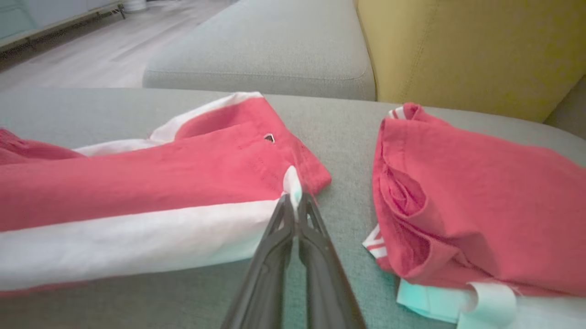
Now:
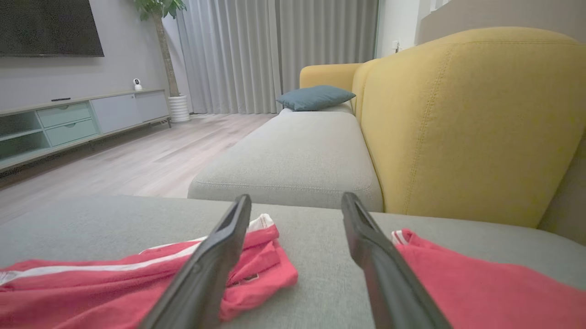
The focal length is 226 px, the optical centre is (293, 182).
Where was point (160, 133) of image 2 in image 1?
[112, 26]
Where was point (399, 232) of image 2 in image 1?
[399, 109]
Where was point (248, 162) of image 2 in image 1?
[213, 44]
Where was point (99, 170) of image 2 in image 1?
[46, 74]
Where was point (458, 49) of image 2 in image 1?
out of view
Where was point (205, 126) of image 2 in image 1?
[167, 16]
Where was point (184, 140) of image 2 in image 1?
[142, 33]
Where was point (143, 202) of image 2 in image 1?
[76, 91]
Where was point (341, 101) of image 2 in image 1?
out of view
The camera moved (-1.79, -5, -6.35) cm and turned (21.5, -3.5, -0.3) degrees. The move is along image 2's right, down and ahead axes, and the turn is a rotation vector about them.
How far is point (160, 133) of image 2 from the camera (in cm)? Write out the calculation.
Same point in image 1: (112, 26)
Lens distortion: too large to triangulate
Estimated depth ≈ 271.2 cm
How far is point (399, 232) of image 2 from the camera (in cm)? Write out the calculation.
Same point in image 1: (399, 109)
Lens distortion: small
Without the rotation = (399, 109) rotated by (-21.5, 3.5, 0.3) degrees = (411, 196)
Parallax in y = 196 − 232 = -36 px
Pixels from centre = 196 − 182 = 14 px
Depth = (focal length × move down − pixels from centre × move ahead) ÷ parallax = (226 × (-5) − 14 × (-6.35)) ÷ (-36) = (-1130 − (-88.9)) ÷ (-36) = -1041.1 ÷ (-36) = 28.9 cm
